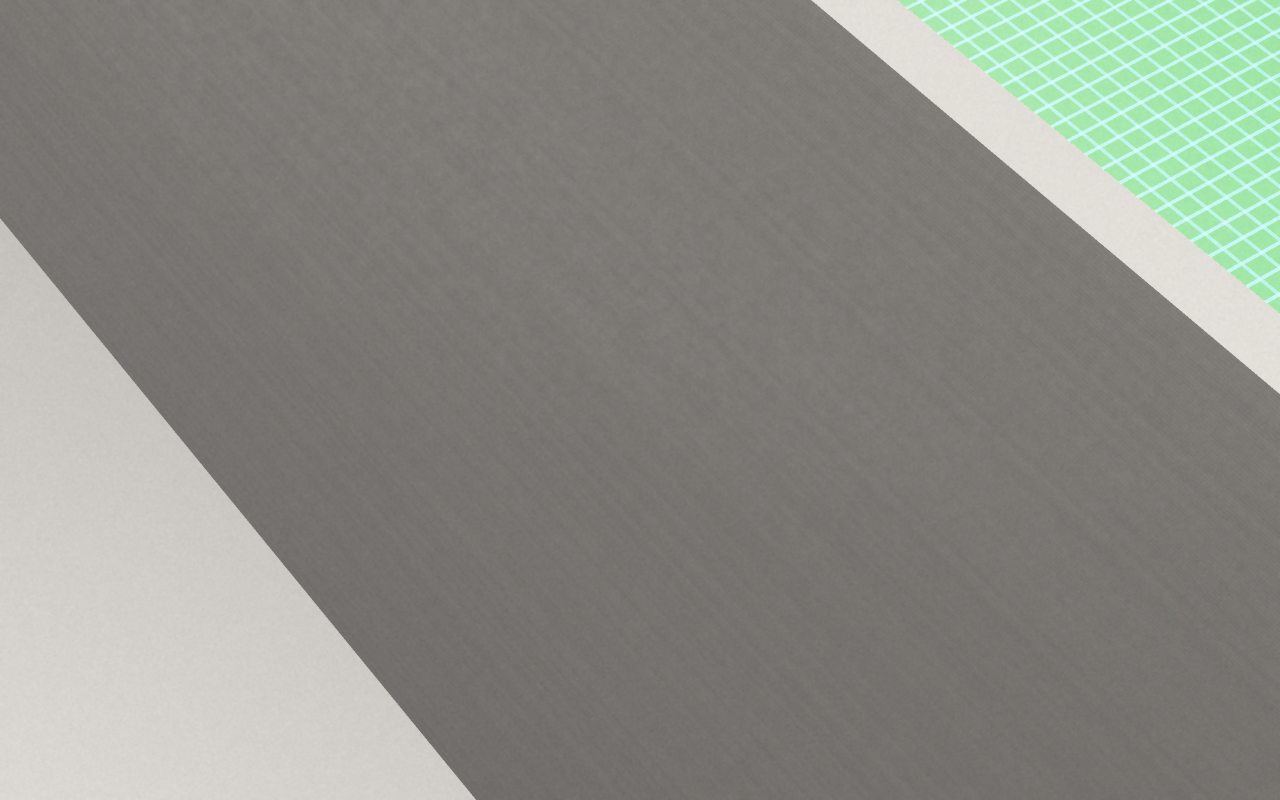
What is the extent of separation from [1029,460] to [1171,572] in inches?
0.75

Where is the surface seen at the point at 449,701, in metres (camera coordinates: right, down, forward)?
(-0.029, 0.047, 0.463)

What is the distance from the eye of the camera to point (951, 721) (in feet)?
1.02

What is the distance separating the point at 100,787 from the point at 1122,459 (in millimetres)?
261

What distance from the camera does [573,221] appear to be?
337 millimetres

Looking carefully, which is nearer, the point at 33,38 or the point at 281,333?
the point at 281,333

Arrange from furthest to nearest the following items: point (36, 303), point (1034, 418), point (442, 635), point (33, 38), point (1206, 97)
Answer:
point (1206, 97)
point (36, 303)
point (33, 38)
point (442, 635)
point (1034, 418)

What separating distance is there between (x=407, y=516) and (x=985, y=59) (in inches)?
44.61

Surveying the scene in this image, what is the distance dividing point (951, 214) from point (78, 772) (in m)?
0.26

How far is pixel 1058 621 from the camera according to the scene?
0.925 ft

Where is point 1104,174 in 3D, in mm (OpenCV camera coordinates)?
(39, -19, 252)

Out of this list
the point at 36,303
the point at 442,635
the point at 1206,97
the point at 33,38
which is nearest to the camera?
the point at 442,635

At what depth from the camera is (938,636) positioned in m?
0.31

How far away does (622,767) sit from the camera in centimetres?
40.8

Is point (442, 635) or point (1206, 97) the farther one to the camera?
point (1206, 97)

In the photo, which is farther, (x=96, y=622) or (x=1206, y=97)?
(x=1206, y=97)

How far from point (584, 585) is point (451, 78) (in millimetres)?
74

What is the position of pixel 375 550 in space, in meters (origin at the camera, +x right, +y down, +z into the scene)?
(-0.041, 0.023, 0.460)

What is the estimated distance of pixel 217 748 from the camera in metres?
0.48

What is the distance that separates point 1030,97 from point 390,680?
3.524 ft

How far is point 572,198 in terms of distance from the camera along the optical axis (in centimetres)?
33.4

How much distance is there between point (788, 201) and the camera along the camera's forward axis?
11.42 inches

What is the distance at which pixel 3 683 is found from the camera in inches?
19.44
